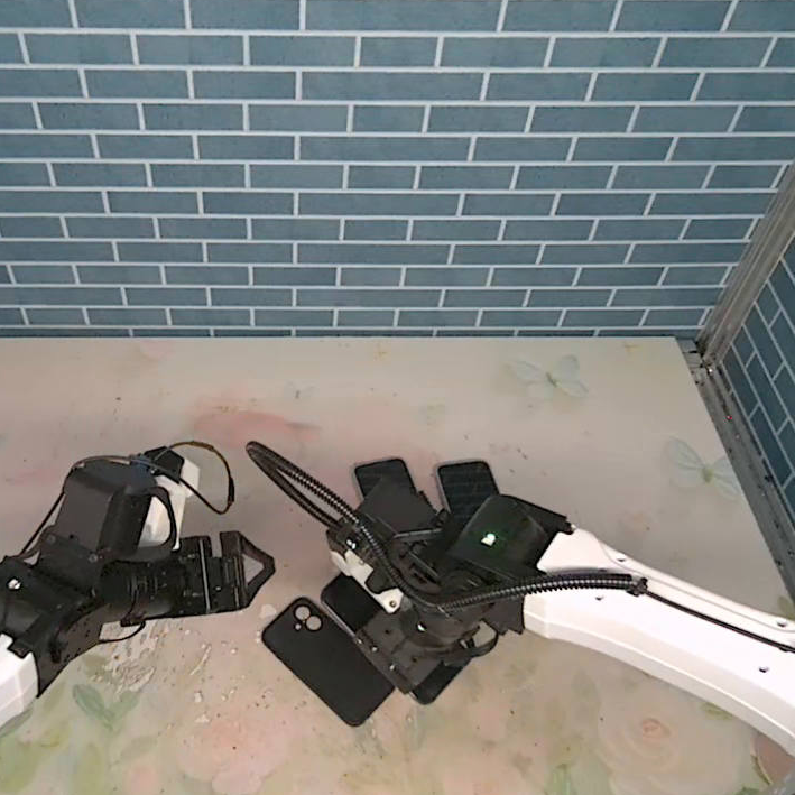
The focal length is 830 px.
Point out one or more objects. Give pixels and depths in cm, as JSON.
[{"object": "black phone case", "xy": [329, 661], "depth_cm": 92.6}]
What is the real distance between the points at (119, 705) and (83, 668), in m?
0.059
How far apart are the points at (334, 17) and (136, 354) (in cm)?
55.4
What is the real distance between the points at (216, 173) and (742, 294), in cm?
76.9
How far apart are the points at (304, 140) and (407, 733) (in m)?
0.697
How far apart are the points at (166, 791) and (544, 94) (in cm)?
87.8
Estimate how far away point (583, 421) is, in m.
1.167
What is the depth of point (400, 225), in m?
1.111
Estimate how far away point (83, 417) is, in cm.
114.9
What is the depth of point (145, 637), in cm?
94.1
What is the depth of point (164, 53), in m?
0.928
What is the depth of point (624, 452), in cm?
112.0
